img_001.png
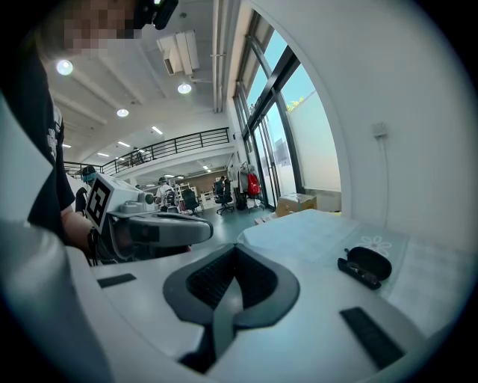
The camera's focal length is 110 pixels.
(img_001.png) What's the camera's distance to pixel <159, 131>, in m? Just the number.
4.49
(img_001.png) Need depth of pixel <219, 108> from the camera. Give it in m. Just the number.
4.69
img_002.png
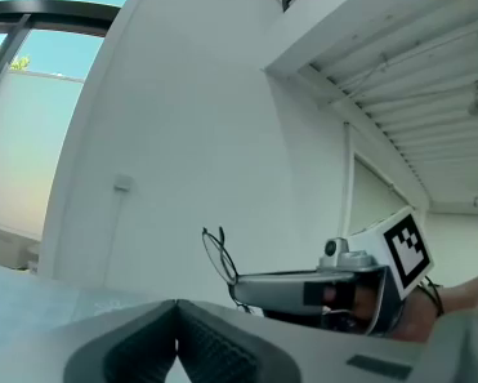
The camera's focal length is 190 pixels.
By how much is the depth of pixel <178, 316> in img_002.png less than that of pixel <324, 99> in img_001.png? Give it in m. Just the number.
0.55
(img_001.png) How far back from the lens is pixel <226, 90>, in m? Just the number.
3.57
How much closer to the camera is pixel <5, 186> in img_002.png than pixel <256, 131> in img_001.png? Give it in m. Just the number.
2.23
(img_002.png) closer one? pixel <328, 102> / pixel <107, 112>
pixel <107, 112>
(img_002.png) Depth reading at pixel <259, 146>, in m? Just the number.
1.41
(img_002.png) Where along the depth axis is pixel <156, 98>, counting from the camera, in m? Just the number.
1.05
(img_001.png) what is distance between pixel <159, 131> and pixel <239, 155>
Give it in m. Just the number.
4.11
